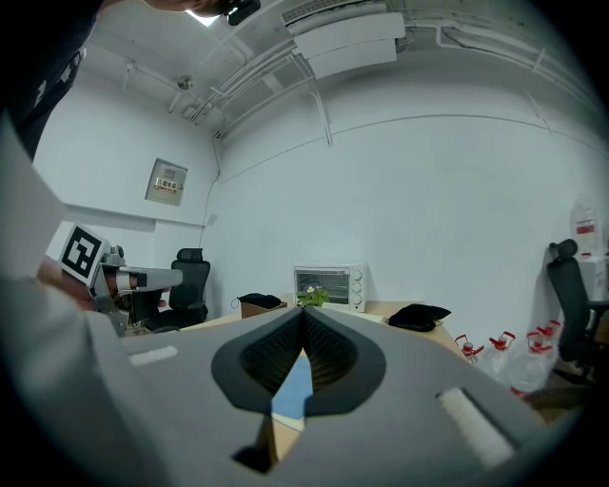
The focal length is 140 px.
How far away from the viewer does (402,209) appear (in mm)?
826

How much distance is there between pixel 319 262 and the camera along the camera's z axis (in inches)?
41.89

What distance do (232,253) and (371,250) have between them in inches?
56.44

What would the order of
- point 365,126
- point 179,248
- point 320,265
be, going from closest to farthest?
point 320,265, point 365,126, point 179,248

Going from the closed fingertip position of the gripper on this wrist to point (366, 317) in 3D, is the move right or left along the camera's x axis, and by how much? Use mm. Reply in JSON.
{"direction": "right", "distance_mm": 249}

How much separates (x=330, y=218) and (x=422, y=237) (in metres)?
0.638

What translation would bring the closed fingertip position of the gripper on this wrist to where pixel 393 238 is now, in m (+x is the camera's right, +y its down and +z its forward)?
(0.570, -0.059, 0.735)

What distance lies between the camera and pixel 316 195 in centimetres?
112.2

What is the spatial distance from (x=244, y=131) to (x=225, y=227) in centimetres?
143.1

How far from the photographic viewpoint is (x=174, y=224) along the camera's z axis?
1418 millimetres

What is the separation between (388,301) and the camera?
31.66 inches

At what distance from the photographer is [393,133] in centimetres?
86.3

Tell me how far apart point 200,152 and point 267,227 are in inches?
65.55

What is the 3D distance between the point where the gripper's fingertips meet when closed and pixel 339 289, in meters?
0.677

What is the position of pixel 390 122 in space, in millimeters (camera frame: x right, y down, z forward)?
(687, -947, 872)

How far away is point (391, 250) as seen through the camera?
0.841m

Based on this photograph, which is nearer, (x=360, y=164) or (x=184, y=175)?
(x=360, y=164)

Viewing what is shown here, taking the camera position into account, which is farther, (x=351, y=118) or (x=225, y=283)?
(x=225, y=283)

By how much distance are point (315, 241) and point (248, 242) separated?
0.748 metres

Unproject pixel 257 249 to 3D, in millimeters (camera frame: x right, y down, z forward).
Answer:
(-470, 102, 1367)

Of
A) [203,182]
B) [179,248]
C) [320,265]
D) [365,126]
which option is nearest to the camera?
[320,265]

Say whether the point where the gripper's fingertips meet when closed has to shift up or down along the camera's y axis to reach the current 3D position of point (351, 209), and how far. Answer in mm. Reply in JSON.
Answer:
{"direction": "up", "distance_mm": 263}

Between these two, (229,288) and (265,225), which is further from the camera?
(229,288)

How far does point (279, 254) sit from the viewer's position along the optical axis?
4.068 ft

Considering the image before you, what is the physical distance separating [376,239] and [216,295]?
77.62 inches

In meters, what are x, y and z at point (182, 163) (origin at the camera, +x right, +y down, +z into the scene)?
(-1.633, -1.010, 1.430)

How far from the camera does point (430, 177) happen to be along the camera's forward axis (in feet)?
2.423
